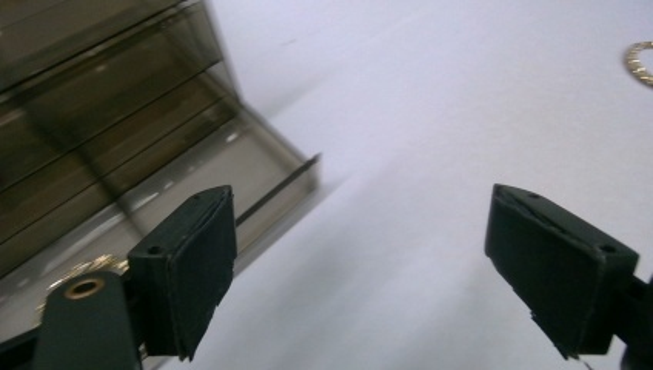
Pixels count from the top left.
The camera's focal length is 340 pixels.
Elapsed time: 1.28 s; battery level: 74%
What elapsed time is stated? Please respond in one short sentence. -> The stated elapsed time is 1.28 s.
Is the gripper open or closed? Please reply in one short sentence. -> The gripper is open.
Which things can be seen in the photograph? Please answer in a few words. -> Gripper fingers, a transparent drawer unit, gold-coloured ornaments, a tabletop
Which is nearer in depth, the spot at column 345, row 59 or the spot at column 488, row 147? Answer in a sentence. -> The spot at column 345, row 59 and the spot at column 488, row 147 differ in depth, and the closer of them is the spot at column 488, row 147.
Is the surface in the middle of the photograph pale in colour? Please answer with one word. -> Yes
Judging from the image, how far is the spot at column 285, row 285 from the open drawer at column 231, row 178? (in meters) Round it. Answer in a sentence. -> The estimated distance from the open drawer at column 231, row 178 to the spot at column 285, row 285 is 0.06 meters.
